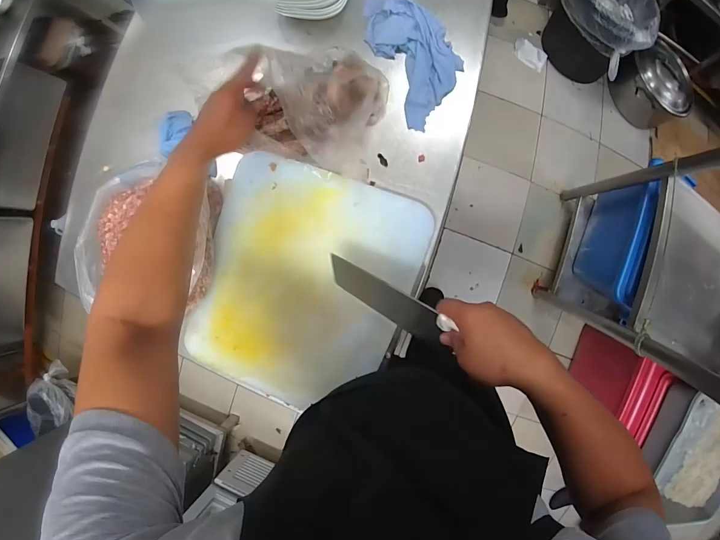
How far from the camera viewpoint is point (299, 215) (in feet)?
1.92

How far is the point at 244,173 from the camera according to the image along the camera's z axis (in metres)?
0.59

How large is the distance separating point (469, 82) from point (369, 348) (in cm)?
48.4

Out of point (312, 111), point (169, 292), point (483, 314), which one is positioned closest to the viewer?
point (169, 292)

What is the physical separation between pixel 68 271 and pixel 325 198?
0.63 m

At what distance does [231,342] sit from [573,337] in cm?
139.5

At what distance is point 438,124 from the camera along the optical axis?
1.927ft

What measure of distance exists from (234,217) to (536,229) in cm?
122.7

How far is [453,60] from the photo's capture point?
0.56 metres

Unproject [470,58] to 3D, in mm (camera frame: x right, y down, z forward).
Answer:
(219, -372, 576)

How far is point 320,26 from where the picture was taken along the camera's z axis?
0.58m

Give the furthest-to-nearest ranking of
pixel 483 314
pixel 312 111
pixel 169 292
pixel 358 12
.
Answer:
pixel 358 12 → pixel 312 111 → pixel 483 314 → pixel 169 292

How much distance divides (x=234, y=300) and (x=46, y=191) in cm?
158.2

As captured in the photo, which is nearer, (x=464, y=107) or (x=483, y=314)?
(x=483, y=314)

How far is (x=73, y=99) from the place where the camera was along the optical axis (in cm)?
123.1

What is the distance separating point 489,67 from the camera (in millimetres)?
1346

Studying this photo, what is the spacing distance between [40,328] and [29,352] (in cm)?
16.9

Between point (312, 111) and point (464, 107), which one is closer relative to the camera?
point (312, 111)

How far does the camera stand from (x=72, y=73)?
1.15 m

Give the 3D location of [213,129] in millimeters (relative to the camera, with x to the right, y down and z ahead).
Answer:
(-175, -178, 416)

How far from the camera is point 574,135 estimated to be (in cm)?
132.4

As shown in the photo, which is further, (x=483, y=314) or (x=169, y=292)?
(x=483, y=314)

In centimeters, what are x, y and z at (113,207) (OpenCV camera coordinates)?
(-44.8, -12.3, 57.3)
